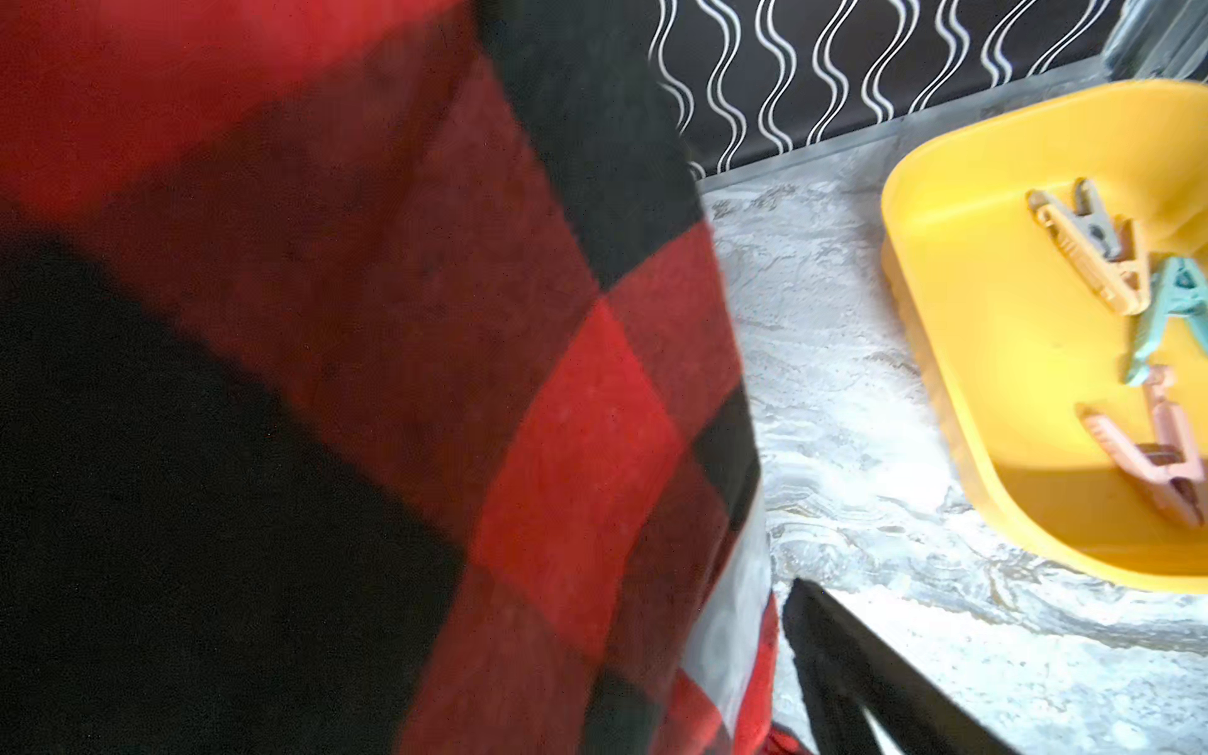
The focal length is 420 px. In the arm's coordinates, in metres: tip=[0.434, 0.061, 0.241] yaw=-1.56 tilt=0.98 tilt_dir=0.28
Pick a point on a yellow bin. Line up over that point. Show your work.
Yellow bin: at (1021, 344)
Spot straight below the gripper: (713, 604)
Gap right in the image ≈ 0.207 m
Gap up in the image ≈ 0.138 m
Image right, in the arm's axes = (cos(yaw), sin(yaw)) = (cos(-1.56), sin(-1.56)) = (0.011, -1.000)
Image up, in the arm's axes = (-sin(yaw), cos(yaw)) = (1.000, 0.011)
Move = gap right × image right + gap up × image up = 0.207 × (0.011, -1.000) + 0.138 × (1.000, 0.011) = (0.140, -0.205) m
Goal = tip + move = (0.434, 0.061) + (0.140, -0.205) = (0.574, -0.144) m
Length of the move = √(0.140² + (-0.205)²) = 0.248 m
Lined up before moving (within 0.02 m)? 0.248 ≥ 0.02, so no
